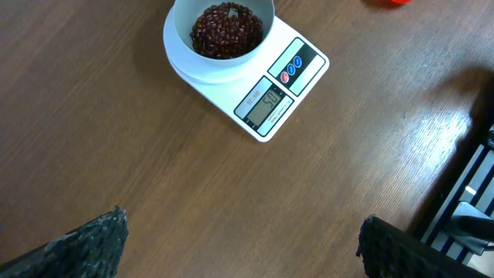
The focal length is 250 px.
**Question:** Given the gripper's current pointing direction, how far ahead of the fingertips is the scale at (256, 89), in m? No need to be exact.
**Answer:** 0.27 m

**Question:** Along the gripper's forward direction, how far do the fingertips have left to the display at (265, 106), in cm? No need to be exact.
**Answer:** 26 cm

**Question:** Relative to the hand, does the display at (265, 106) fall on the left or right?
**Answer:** right

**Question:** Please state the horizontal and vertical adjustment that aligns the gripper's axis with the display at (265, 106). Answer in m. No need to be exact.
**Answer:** right by 0.02 m; down by 0.04 m

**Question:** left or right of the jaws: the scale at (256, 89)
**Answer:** right

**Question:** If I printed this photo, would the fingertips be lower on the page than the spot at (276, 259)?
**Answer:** no

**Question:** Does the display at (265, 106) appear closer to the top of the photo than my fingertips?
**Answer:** yes

